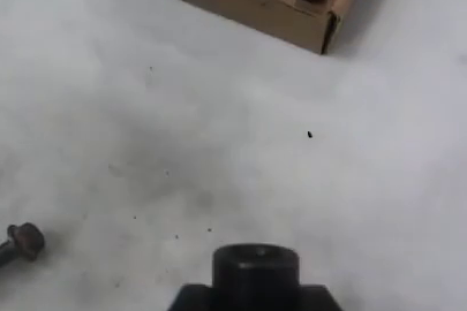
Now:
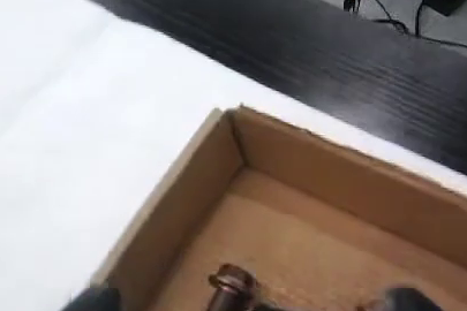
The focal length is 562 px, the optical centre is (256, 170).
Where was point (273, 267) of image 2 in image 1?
out of view
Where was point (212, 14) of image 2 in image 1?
out of view
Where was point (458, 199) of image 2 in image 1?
out of view
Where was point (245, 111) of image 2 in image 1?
out of view
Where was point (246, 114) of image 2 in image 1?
out of view
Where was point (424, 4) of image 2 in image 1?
out of view
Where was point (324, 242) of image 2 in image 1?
out of view
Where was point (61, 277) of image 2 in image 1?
out of view
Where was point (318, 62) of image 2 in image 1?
out of view
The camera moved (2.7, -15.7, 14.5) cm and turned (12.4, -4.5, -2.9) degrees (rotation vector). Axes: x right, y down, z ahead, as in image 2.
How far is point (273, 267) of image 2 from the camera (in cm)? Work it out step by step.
In image 1: out of view, so can't triangulate
Estimated depth ≈ 24.8 cm
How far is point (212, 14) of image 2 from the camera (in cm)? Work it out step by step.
In image 1: out of view, so can't triangulate
Estimated depth ≈ 32.8 cm
